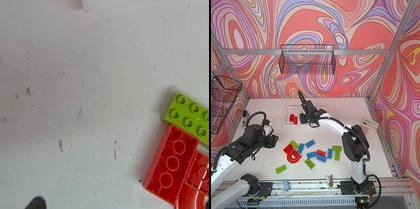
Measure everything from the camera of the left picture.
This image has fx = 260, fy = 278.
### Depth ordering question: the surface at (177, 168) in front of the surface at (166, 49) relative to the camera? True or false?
True

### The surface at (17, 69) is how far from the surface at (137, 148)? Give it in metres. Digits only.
0.15

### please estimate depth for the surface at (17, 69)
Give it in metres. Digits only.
0.29

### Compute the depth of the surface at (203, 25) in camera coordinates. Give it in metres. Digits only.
0.30

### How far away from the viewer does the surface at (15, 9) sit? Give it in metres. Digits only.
0.30

